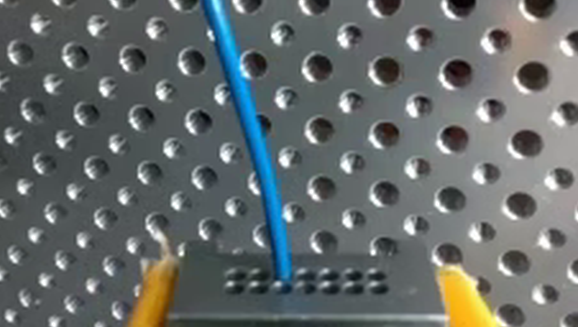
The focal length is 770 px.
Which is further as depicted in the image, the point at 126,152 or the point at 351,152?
the point at 126,152

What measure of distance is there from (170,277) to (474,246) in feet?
0.448

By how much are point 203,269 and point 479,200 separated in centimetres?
13.2

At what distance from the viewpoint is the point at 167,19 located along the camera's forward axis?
0.234 m

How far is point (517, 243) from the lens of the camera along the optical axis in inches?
9.20

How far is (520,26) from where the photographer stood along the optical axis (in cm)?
20.6

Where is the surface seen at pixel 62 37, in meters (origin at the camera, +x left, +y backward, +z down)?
(0.072, -0.247, -0.040)

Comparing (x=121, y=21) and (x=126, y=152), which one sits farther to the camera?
(x=126, y=152)

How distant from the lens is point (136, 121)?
255 millimetres

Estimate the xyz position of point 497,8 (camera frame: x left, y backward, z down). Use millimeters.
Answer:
(-56, -206, -41)

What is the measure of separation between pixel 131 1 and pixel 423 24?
0.294 feet

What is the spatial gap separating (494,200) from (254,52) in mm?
85

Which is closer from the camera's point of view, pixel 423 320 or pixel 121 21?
pixel 423 320

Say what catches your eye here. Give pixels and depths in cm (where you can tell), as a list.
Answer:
- connector (305, 300): 11.2 cm
- blue cable (228, 44)

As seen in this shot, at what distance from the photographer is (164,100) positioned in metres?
0.247

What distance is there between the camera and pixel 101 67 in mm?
248

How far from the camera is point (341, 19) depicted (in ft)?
0.718

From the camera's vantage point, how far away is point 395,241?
24.7 cm
